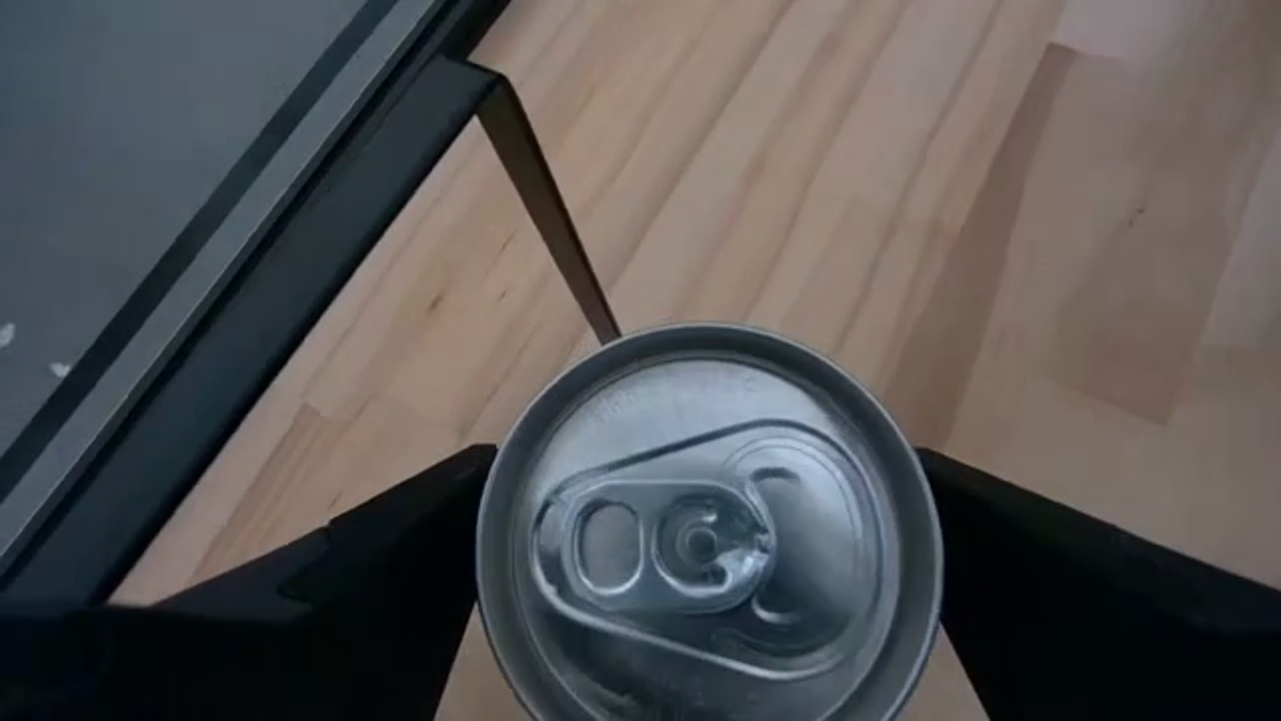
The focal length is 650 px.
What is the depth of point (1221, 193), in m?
0.254
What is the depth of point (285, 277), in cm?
8.2
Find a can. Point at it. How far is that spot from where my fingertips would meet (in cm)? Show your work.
Where the fingertips would meet: at (705, 479), depth ~ 11.0 cm
Can: at (709, 543), depth ~ 7.6 cm
Ahead = object depth - fingertip depth = 7.6 - 11.0 = -3.4 cm
Right of the fingertips ~ -0.3 cm
Down from the fingertips ~ 0.2 cm
Total distance = sqrt(ahead**2 + right**2 + down**2) = sqrt((-3.4)**2 + (-0.3)**2 + 0.2**2) = 3.4 cm
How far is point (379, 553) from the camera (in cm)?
6.7
